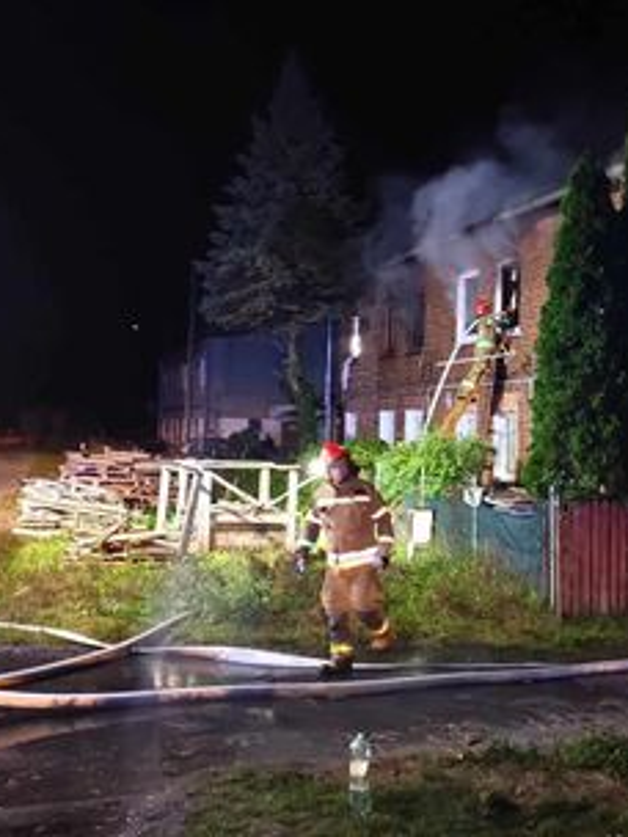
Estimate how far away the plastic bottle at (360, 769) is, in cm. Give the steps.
Endpoints: (361, 732), (359, 816)
Real size ≈ 35.9 cm
Size in the image = sqrt((361 - 359)^2 + (816 - 732)^2) = 84 px
Focal length ≈ 1290 px
Depth = focal length * real size / size in the image = 1290 * 35.9 / 84 = 551.3 cm
